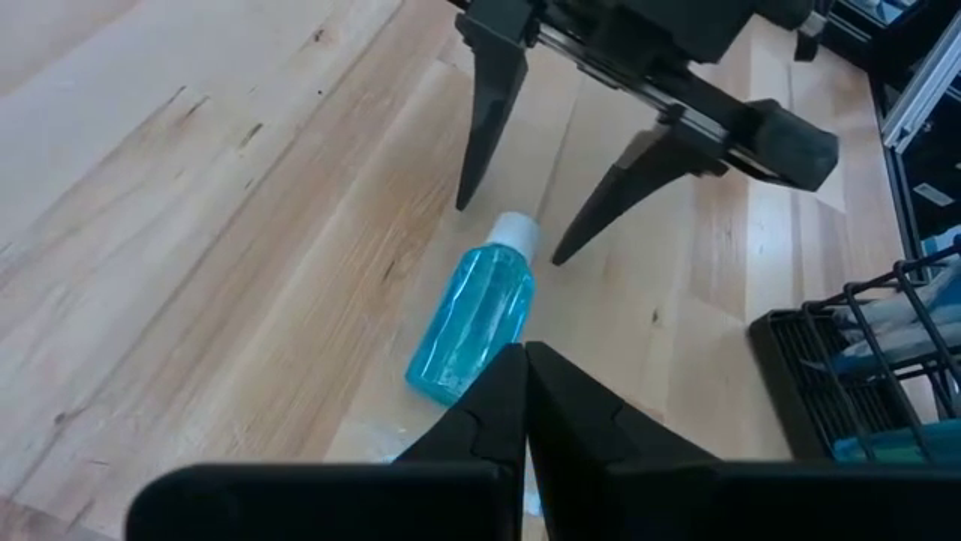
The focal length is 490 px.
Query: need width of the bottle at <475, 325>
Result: 0.035 m
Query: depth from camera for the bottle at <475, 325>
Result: 0.192 m
